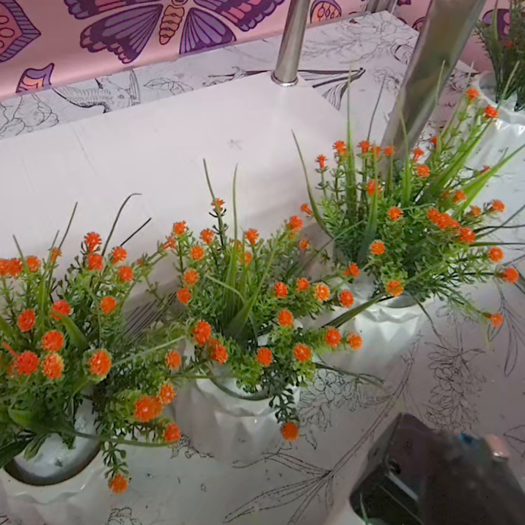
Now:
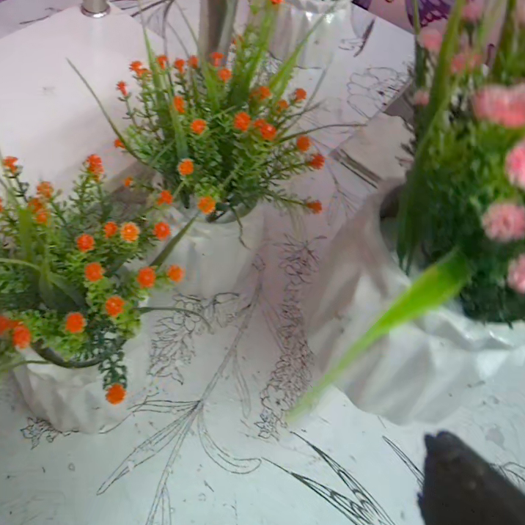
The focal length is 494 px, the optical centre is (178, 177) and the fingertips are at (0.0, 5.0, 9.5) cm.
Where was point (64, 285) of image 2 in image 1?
[253, 321]
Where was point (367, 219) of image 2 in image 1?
out of view
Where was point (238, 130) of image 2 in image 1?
[436, 227]
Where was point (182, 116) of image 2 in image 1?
[376, 199]
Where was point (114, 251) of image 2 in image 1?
[297, 304]
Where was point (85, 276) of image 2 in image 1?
[274, 319]
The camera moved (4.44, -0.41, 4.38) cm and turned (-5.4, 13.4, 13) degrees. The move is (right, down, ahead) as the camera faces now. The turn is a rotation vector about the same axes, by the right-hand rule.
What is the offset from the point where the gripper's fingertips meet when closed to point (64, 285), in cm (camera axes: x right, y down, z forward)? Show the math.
Match in image 1: (253, 321)
Lens distortion: small
Corrected for the turn = (253, 321) rotated by (5.4, -13.4, -13) degrees = (162, 263)
Disparity in x = 162 - 64 = 98 px
Pixels from centre = 162 - 178 = -16 px
Depth = (focal length * move right - pixels from centre * move ahead) / disparity = (494 * 4.44 - (-16) * 4.38) / 98 = (2193.36 - (-70.08)) / 98 = 2263.44 / 98 = 23.1 cm
Right of the camera ≈ -5.3 cm
Down from the camera ≈ 4.7 cm
Offset = (right, down, depth) - fingertips = (-5.3, 4.7, 23.1) - (0.0, 5.0, 9.5) = (-5.3, -0.3, 13.6) cm
Would the fingertips close on that exact spot? no
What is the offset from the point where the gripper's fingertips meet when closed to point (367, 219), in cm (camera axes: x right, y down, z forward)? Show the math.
Match in image 1: out of view, so can't triangulate
Estimated depth ≈ 22.4 cm
Right of the camera = (x - centre x) * depth / focal length = (367 - 178) * 22.4 / 494 = 8.6 cm
Down from the camera = (y - centre y) * depth / focal length = (219 - 177) * 22.4 / 494 = 1.9 cm
Offset = (right, down, depth) - fingertips = (8.6, 1.9, 22.4) - (0.0, 5.0, 9.5) = (8.6, -3.1, 12.9) cm
Would the fingertips close on that exact spot? no
